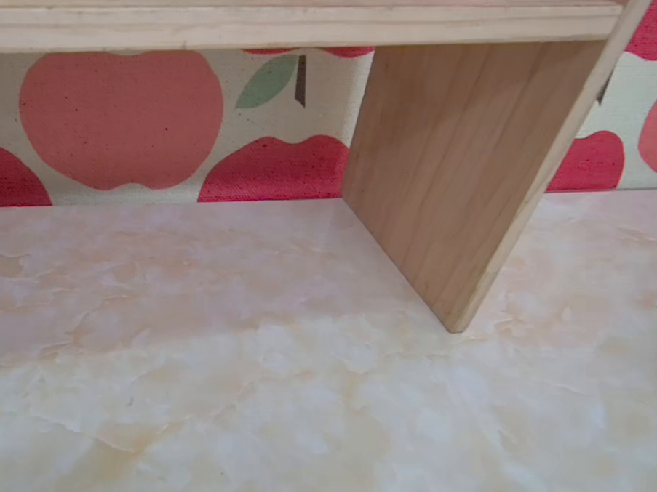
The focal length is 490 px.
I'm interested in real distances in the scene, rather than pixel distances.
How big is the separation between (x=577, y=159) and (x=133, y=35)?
0.581m

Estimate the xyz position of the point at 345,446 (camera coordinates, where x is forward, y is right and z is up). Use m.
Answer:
(0.304, 0.009, -0.117)

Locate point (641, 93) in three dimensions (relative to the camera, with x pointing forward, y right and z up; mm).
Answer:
(624, 309, 143)

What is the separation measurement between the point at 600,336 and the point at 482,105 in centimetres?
20.6

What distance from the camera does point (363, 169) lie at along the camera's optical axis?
498 millimetres

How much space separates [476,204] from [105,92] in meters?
0.311

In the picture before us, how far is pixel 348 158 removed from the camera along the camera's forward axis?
1.705 ft

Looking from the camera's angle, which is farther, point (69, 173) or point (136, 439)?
point (69, 173)

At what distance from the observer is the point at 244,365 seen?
0.331 meters

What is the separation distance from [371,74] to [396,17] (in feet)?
0.834

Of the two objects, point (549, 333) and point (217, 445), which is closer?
point (217, 445)

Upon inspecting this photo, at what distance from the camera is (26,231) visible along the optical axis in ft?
1.261

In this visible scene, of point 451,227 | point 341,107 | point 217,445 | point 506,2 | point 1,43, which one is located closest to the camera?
point 1,43

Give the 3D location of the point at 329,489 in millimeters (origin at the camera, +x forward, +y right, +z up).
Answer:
(279, 0, -132)

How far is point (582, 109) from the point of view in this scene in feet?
1.037

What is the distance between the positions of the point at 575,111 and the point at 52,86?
37.6 centimetres

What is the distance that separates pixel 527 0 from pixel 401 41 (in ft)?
0.223

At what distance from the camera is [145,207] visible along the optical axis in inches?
17.69

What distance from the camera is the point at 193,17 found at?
182 millimetres

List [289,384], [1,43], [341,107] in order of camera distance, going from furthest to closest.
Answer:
[341,107] > [289,384] > [1,43]

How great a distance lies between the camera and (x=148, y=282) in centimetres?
37.2

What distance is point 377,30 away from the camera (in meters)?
0.220

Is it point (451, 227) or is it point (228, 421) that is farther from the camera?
point (451, 227)
